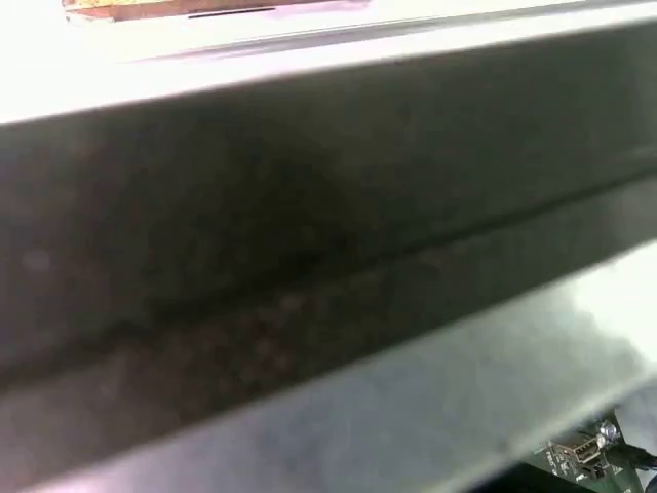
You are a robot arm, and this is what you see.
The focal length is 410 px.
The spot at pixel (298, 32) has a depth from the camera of 210 millimeters.
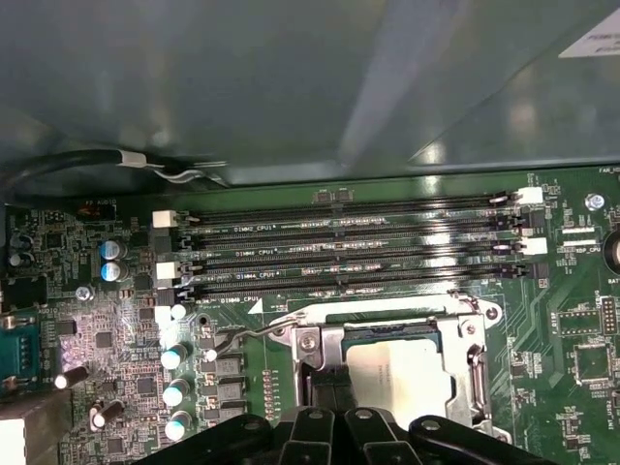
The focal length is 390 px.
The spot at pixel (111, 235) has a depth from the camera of 166 millimeters.
